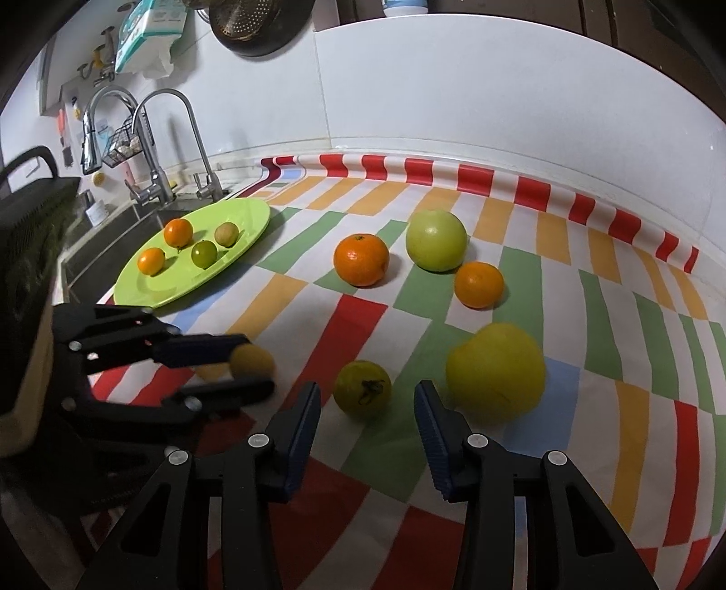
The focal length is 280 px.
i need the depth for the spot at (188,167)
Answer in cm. 56.6 centimetres
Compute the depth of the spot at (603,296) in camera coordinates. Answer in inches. 7.1 inches
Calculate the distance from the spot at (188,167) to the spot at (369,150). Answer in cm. 55.0 centimetres
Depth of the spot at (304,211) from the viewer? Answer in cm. 32.0 centimetres
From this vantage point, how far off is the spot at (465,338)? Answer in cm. 16.9 centimetres
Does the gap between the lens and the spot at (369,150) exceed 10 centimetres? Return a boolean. true
